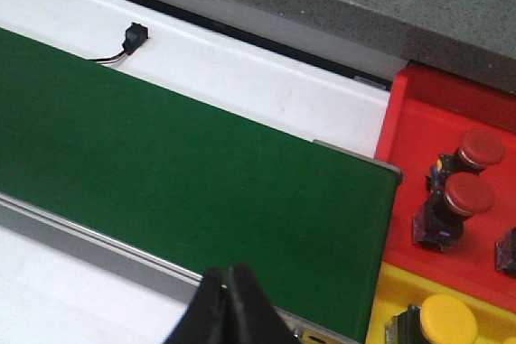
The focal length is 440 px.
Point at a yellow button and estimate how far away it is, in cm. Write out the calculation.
Location: (448, 321)
Endpoints: (420, 322), (475, 322)
Size in pixels = 475 - 420 = 55 px
Real size ≈ 3.7 cm
Distance = focal length * real size / size in pixels = 440 * 3.7 / 55 = 29.6 cm
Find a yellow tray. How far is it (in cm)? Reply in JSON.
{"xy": [400, 289], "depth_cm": 36.9}
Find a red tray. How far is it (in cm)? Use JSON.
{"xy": [435, 105], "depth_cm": 50.6}
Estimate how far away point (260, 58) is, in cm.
52.9
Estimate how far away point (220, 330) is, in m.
0.086
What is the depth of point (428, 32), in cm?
44.0
